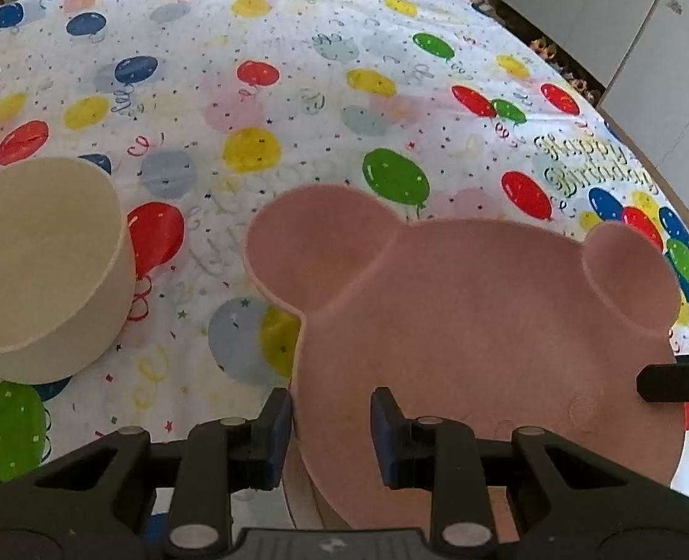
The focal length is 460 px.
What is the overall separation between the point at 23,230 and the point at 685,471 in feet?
1.419

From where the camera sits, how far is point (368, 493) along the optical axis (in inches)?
6.03

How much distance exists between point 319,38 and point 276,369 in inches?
13.27

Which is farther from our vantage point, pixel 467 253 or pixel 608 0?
pixel 608 0

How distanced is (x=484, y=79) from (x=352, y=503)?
0.417 m

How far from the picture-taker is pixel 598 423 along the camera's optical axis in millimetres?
201

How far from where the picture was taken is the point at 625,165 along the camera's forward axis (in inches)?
15.52

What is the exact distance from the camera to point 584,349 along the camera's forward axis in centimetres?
21.6

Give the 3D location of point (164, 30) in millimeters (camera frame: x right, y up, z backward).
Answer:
(-174, 245, -384)

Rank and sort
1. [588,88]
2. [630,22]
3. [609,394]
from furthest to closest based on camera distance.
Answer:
[588,88] > [630,22] > [609,394]

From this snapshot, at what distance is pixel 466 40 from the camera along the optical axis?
0.470 meters

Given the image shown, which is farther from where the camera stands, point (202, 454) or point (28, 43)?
point (28, 43)

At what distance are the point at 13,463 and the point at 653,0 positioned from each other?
89.96 inches

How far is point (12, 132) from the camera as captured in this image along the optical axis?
0.280 m

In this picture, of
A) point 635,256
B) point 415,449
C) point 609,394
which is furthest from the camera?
point 635,256

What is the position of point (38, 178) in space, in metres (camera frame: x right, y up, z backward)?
(-0.159, 0.054, -0.201)

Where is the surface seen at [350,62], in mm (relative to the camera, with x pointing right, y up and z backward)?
(6, 198, -393)

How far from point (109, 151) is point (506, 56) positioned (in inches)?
16.94

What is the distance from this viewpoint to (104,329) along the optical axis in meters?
0.190

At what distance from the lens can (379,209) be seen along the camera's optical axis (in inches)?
8.20

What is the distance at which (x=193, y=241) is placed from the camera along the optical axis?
257 mm

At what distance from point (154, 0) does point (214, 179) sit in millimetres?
307

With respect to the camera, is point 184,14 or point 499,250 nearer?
point 499,250
